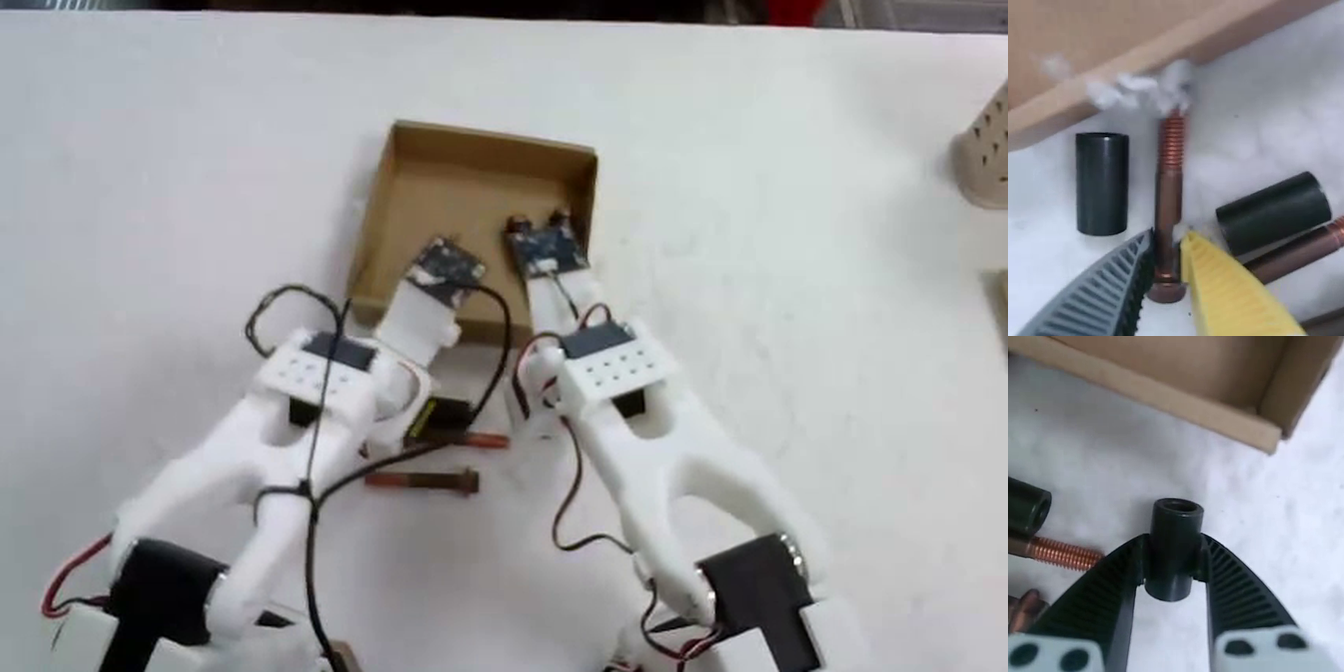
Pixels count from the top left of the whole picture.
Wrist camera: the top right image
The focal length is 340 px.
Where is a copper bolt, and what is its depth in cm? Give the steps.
Position in the image: (1170, 188)
Edge pixels: (1166, 303), (1178, 112)
Span in the image = sqrt((1178 - 1166)**2 + (303 - 112)**2) = 191 px
True span ~ 6.9 cm
Depth = focal length * true span / span in the image = 340 * 6.9 / 191 = 12.3 cm
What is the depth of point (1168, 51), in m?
0.080
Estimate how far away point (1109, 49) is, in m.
0.120
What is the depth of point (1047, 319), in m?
0.086
